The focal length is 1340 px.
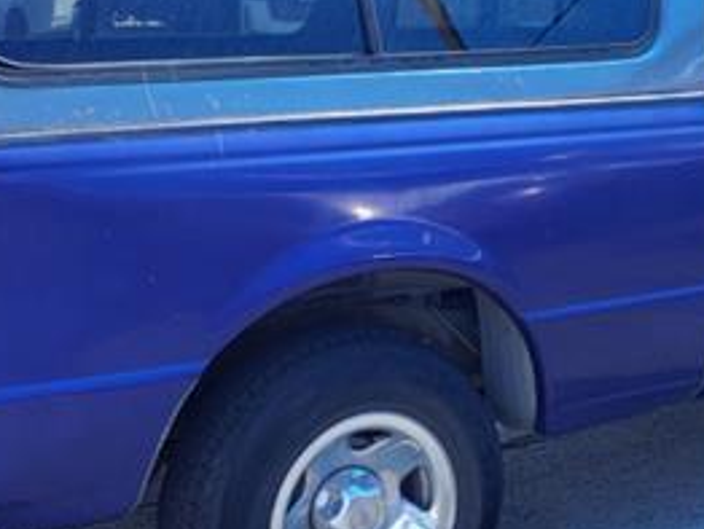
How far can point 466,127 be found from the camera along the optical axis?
3205 millimetres

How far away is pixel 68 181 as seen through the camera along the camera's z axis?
2.71 meters

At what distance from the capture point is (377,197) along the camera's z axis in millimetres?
3053

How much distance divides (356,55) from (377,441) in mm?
931

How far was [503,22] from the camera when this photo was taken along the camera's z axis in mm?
3393

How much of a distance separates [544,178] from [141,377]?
111cm

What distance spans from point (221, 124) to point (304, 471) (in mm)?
833

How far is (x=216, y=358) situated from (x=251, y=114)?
0.55m

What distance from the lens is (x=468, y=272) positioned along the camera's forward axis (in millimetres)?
3204

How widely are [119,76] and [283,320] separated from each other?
0.70m

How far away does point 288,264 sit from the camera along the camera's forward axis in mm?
2955

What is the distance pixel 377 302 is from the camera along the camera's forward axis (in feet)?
10.9

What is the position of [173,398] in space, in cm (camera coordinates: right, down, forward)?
(-38, 29, 291)

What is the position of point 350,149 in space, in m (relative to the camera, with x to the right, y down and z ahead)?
(0.00, -0.26, 3.04)

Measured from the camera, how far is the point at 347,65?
3.13 m

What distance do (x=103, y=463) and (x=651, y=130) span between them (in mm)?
1633

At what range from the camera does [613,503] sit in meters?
4.31

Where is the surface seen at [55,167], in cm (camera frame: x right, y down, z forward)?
(-59, -19, 271)
